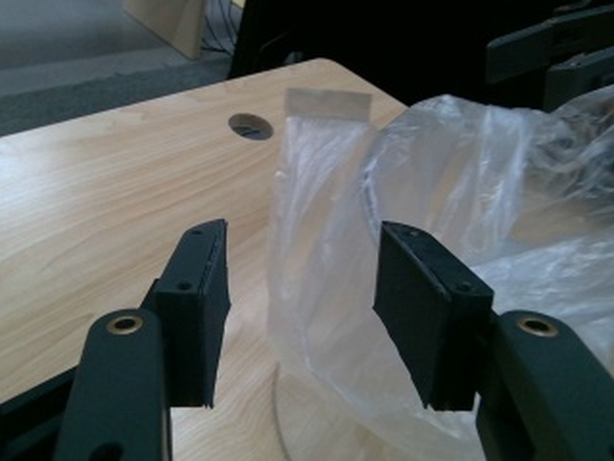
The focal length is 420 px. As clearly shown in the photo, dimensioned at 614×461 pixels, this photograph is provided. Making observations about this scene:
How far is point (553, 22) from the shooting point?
26.5cm

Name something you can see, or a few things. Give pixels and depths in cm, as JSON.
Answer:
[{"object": "bag", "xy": [457, 193], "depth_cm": 17.9}]

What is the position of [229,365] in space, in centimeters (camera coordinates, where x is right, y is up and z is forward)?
(-4.8, -8.3, 25.0)

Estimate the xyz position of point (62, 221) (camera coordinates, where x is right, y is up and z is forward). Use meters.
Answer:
(-0.175, 0.006, 0.282)

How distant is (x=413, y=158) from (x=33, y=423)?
0.15 m

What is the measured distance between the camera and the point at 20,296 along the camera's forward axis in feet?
0.77

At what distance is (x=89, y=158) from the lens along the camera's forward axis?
333 millimetres

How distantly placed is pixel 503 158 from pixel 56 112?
1.52 m

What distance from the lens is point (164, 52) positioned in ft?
6.01

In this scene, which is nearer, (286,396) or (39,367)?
(39,367)

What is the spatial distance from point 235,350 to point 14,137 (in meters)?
0.26

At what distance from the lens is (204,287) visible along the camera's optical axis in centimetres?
7.3

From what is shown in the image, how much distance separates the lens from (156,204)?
0.32 metres

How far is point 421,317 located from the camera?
8.2cm

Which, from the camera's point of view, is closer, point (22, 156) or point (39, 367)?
point (39, 367)

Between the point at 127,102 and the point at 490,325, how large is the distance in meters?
1.65

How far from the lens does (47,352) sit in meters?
0.22

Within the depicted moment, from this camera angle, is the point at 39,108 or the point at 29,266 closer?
the point at 29,266
